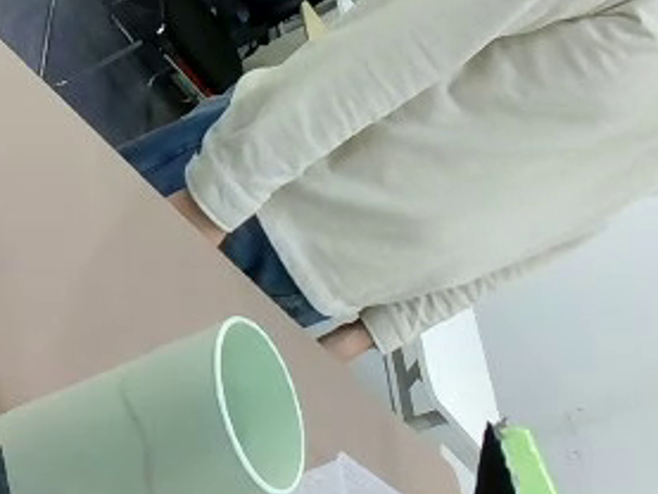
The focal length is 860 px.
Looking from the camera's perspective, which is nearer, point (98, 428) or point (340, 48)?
point (98, 428)

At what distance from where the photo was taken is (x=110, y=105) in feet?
8.52

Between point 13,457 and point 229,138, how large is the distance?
463 millimetres

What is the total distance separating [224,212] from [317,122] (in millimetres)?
129

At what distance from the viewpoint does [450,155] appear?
864 mm

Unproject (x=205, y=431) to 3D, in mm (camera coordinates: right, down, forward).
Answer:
(-53, 81, 366)

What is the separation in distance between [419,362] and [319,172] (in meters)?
0.74

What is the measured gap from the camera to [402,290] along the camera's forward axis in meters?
0.99

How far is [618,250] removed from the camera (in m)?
3.51

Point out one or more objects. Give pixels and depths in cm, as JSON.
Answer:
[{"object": "cup", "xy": [131, 440], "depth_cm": 37.9}]

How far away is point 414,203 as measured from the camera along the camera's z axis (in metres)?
0.90

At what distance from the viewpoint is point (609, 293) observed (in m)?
3.62

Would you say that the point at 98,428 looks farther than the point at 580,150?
No

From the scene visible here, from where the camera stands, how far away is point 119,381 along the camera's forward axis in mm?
397

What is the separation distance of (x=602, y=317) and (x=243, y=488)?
3539 millimetres

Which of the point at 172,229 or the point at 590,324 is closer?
the point at 172,229

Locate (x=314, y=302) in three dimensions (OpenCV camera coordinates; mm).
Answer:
(-15, 64, 989)

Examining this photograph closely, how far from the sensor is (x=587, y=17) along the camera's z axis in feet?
2.57
